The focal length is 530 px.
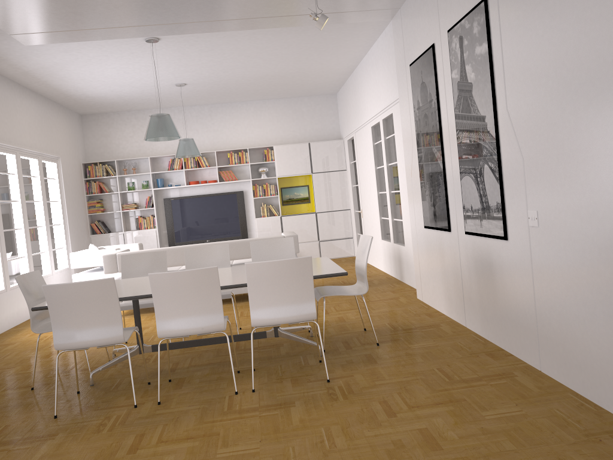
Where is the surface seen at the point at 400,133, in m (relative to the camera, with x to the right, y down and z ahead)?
(1.23, -1.12, 6.98)

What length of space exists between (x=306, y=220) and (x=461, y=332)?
659cm

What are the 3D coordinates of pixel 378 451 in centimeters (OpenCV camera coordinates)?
(37, 120, 273)

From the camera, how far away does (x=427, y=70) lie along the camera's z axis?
17.0 feet

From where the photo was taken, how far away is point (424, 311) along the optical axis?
5704 mm

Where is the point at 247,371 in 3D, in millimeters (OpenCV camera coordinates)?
(-471, 1221, 4244)

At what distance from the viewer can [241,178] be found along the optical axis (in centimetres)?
1125

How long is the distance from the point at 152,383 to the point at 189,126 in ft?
25.7

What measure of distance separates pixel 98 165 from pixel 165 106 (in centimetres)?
181

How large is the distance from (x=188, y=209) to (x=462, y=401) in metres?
8.64

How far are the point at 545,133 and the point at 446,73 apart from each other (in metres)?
1.68

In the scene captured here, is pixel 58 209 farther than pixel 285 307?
Yes

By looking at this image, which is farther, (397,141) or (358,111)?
(358,111)

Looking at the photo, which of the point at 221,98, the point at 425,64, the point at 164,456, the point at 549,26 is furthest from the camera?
the point at 221,98

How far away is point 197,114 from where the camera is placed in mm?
11212

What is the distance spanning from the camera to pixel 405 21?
18.9ft

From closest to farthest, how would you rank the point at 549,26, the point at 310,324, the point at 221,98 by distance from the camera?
the point at 549,26, the point at 310,324, the point at 221,98

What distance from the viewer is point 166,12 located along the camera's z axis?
534 cm

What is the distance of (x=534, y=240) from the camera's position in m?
3.52

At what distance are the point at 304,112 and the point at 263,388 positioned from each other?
837cm

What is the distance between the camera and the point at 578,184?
2988 mm

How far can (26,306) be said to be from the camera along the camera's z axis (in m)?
7.55

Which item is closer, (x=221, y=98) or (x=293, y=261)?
(x=293, y=261)
